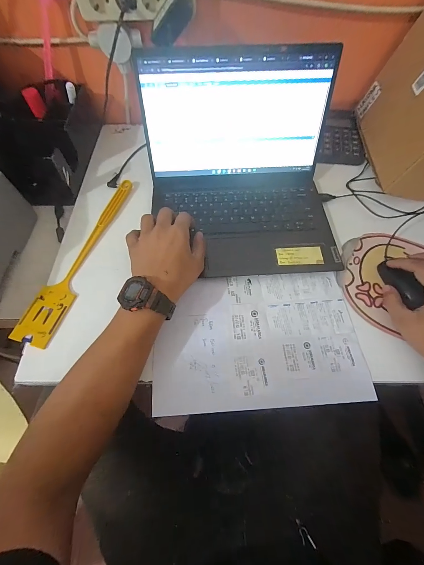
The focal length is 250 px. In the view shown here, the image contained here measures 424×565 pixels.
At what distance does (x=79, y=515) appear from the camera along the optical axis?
55.4cm

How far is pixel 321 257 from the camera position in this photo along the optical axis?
41.6 centimetres

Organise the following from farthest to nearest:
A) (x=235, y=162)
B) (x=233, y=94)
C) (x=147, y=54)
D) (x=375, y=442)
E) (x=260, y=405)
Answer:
(x=375, y=442), (x=235, y=162), (x=233, y=94), (x=147, y=54), (x=260, y=405)

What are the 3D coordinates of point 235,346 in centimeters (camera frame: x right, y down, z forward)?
(3.4, 9.4, 36.4)

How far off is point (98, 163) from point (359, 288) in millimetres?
573

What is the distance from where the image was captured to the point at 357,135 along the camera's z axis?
0.544 m

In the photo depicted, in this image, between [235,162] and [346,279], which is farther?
[235,162]

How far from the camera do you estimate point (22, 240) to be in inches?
17.86

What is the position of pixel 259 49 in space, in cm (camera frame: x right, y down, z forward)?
(7.2, -35.0, 37.7)

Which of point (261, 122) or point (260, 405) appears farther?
point (261, 122)

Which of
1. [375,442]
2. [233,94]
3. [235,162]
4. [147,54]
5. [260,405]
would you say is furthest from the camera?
[375,442]

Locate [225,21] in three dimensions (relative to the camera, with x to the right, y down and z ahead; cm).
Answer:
(2.7, -49.6, 47.5)

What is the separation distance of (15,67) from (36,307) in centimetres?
49.4

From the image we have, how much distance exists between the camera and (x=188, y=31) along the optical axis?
1.555 ft

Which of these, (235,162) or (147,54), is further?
(235,162)

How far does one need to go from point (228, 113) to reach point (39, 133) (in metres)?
0.412

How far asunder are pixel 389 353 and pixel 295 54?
1.609 feet

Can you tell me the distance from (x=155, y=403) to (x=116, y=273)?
0.748 feet

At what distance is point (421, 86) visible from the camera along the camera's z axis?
1.362 feet

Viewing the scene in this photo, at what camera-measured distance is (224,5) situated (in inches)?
17.92

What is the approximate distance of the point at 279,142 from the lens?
46.5 centimetres

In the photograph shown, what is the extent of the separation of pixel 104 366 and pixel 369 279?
41.6 centimetres

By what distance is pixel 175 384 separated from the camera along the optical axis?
0.340 metres
